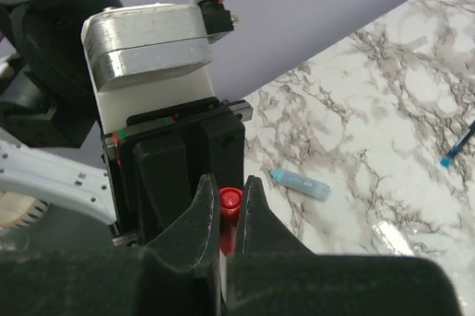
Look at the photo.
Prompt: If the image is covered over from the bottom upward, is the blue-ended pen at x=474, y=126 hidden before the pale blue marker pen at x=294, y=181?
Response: no

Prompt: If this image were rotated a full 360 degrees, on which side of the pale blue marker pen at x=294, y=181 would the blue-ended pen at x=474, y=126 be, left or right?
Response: right

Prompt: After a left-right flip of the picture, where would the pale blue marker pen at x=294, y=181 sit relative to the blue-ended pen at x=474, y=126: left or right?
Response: right

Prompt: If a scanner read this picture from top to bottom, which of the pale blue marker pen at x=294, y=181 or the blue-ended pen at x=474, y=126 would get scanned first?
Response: the blue-ended pen

